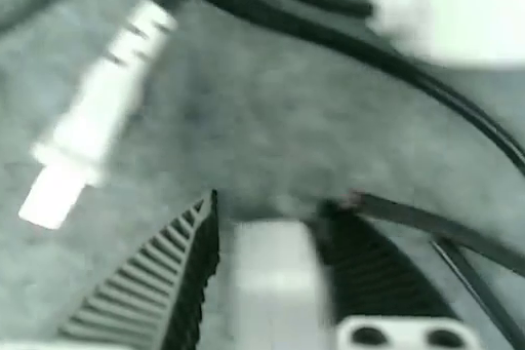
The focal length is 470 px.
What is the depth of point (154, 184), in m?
0.109
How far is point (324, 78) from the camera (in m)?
0.108
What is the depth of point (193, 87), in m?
0.105
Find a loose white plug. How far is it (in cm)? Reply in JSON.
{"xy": [93, 112], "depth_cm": 9.4}
